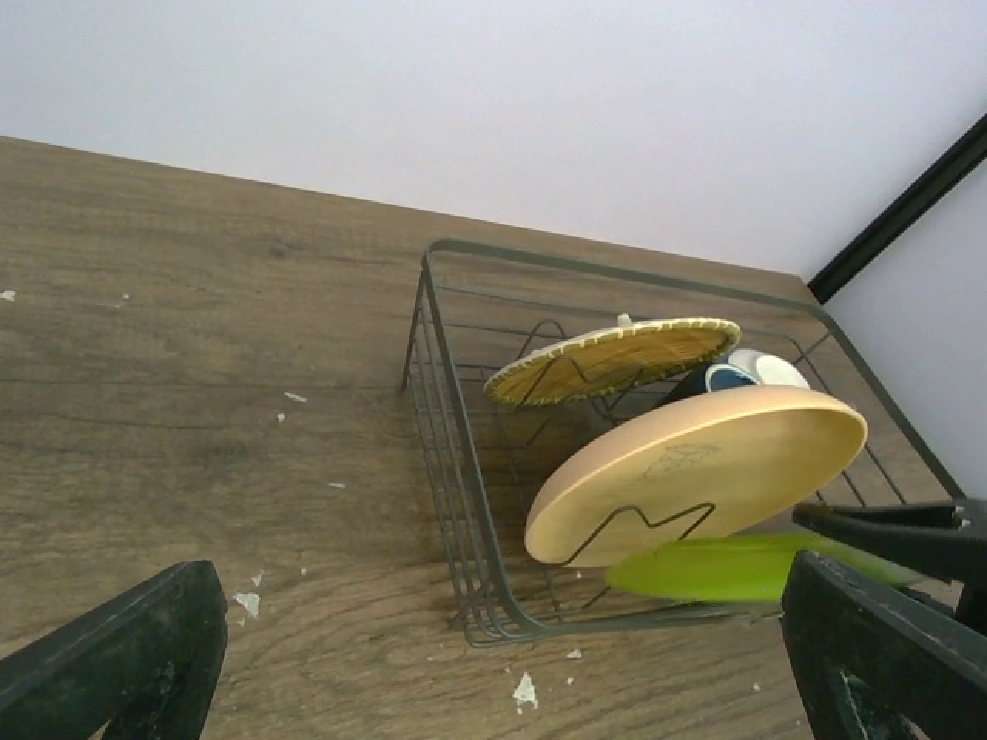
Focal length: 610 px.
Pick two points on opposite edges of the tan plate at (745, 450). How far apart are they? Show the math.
True size ≈ 18.3 cm
Opposite edges: (529, 513), (866, 425)
Apparent size = √((866 − 529)² + (513 − 425)²) = 348 px
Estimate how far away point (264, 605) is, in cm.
32.0
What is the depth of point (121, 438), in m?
0.34
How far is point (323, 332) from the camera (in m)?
0.45
